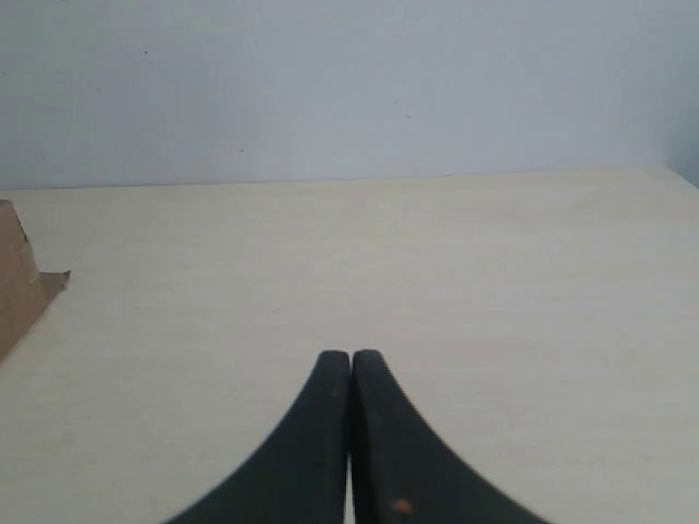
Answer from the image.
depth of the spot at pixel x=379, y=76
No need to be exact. 24 inches
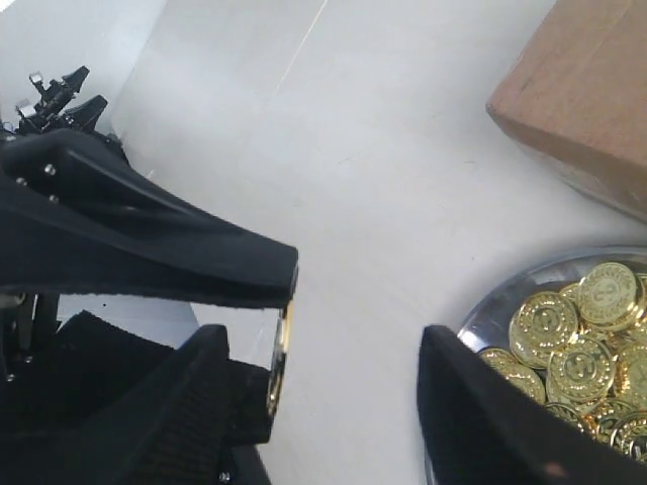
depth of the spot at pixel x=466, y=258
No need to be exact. 14 inches
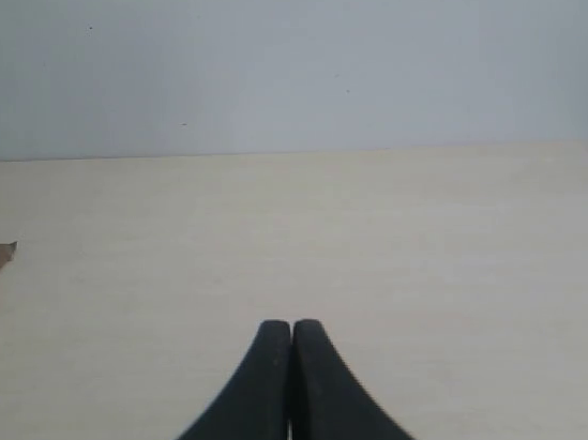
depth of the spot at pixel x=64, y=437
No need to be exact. 13 inches
